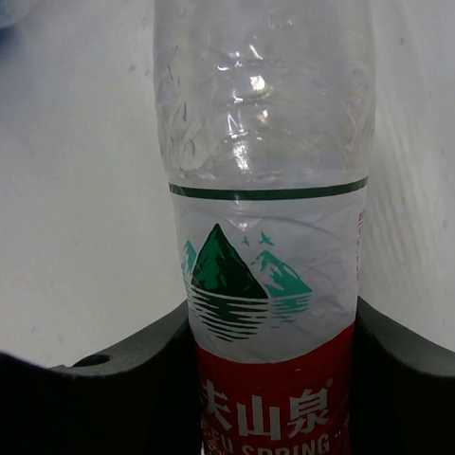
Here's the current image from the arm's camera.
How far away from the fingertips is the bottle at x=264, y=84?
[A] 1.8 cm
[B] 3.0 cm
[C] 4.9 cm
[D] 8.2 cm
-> [D] 8.2 cm
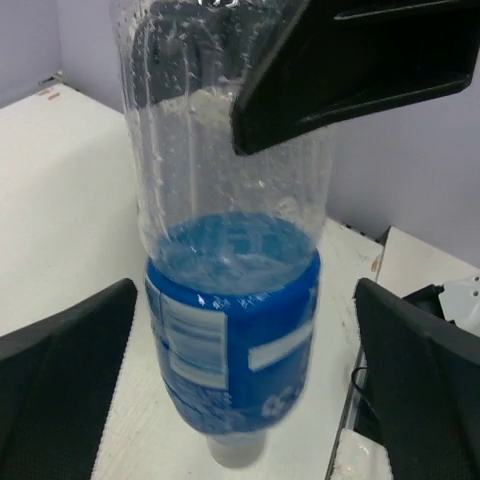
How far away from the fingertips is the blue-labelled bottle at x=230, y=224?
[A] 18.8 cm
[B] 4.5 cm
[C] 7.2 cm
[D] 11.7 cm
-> [B] 4.5 cm
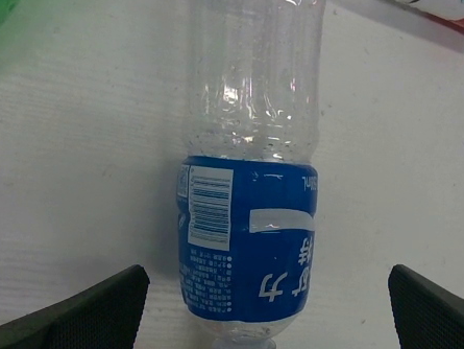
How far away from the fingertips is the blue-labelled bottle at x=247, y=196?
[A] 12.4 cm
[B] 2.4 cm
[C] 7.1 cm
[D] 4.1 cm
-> [D] 4.1 cm
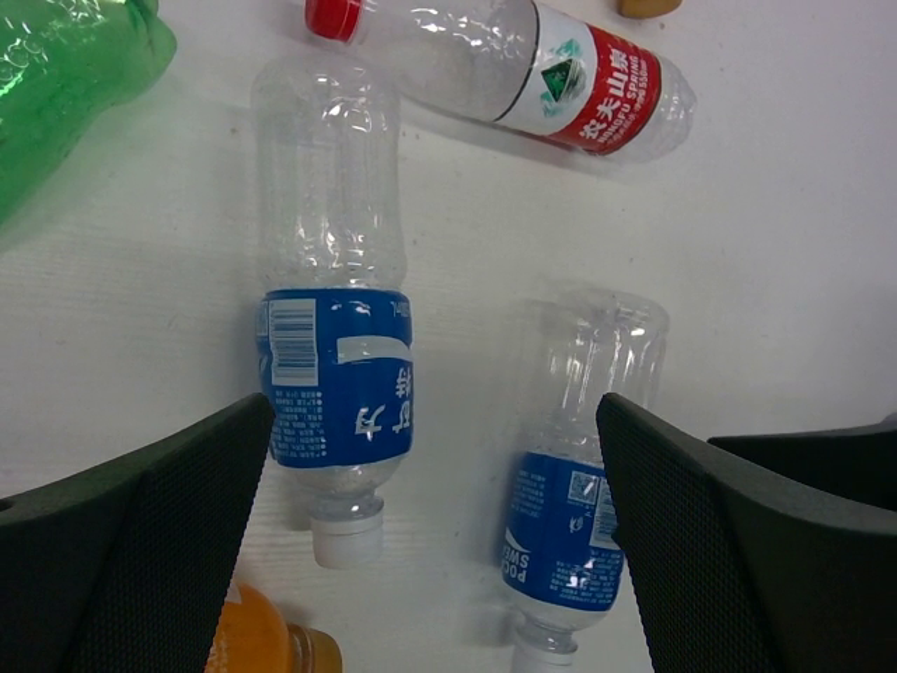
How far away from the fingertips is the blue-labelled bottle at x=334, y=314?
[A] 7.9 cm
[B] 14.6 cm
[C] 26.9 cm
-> [A] 7.9 cm
